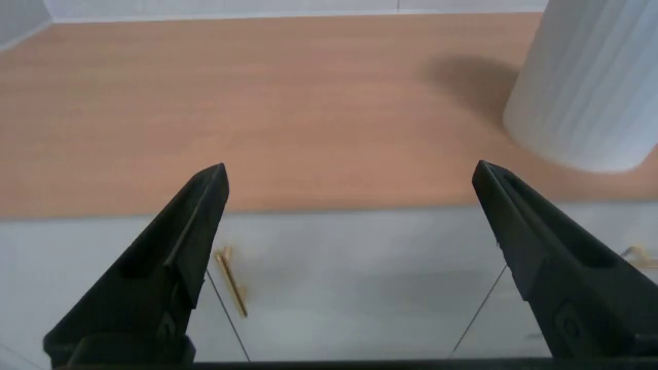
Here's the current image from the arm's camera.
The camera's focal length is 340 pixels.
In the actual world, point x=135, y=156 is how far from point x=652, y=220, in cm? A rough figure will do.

61 cm.

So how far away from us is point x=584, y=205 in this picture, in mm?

337 mm.

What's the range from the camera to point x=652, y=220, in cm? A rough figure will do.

39 cm.

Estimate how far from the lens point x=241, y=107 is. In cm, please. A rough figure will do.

45 cm.

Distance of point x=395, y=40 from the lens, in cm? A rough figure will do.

64 cm.

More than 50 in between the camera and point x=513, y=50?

No.

